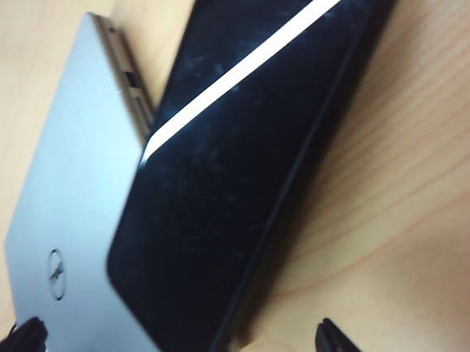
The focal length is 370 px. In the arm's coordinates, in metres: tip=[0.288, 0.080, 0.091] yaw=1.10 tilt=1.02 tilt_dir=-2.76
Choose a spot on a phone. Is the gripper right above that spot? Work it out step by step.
Phone: pixel (238, 173)
Spot straight below the gripper: (324, 298)
Offset right in the picture: about -0.018 m
Offset up in the picture: about 0.045 m
Picture right, in the arm's axes = (cos(yaw), sin(yaw)) = (cos(1.10), sin(1.10)) = (0.454, 0.891)
Picture up, in the arm's axes = (-sin(yaw), cos(yaw)) = (-0.891, 0.454)
Move = offset right * picture right + offset up * picture up = -0.018 * (0.454, 0.891) + 0.045 * (-0.891, 0.454) = (-0.048, 0.004) m
Goal = tip + move = (0.288, 0.080) + (-0.048, 0.004) = (0.240, 0.084) m
Distance to move = sqrt((-0.048)^2 + 0.004^2) = 0.048 m
Lined up (within 0.02 m)? 0.048 >= 0.02, so no
